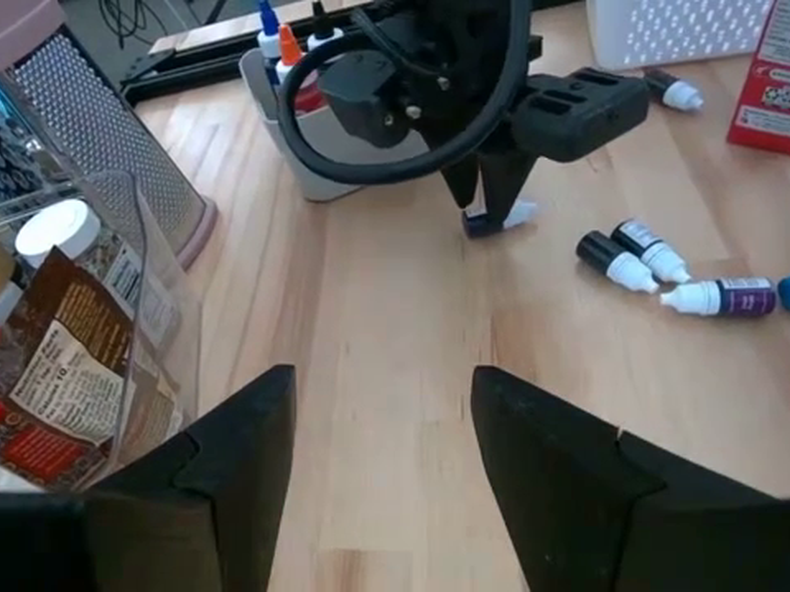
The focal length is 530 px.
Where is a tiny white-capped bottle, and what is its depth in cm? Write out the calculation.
Pixel: (603, 254)
Edges: (582, 240), (656, 288)
Size in pixels = √((656 - 582)² + (288 - 240)²) = 88 px
True size ≈ 4.8 cm
Depth = focal length · true size / size in pixels = 530 · 4.8 / 88 = 28.9 cm
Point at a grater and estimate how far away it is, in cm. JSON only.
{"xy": [22, 106], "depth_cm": 31.0}
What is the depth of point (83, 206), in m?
0.303
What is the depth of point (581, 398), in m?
0.265
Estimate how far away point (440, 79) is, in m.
0.248
